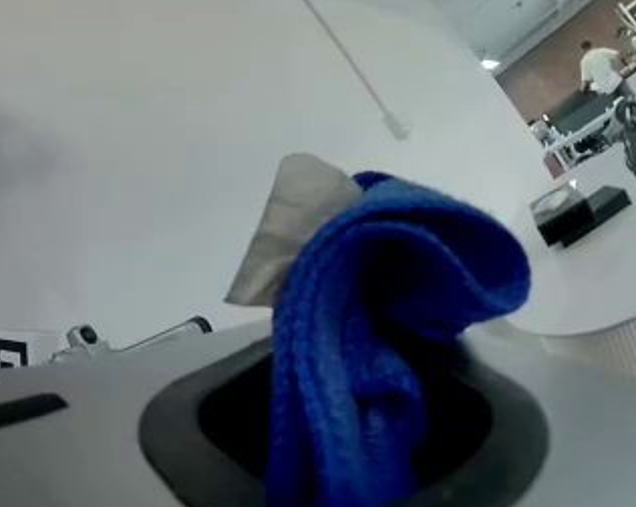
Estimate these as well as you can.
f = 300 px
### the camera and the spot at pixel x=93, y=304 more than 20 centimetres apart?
Yep

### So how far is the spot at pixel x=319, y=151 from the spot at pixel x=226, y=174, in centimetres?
24.8 centimetres

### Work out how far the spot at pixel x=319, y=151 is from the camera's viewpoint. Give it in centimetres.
70.6 centimetres

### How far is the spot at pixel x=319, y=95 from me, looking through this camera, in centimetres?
77.2 centimetres

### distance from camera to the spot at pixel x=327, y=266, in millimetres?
82 millimetres

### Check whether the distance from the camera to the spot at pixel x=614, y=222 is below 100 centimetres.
Yep

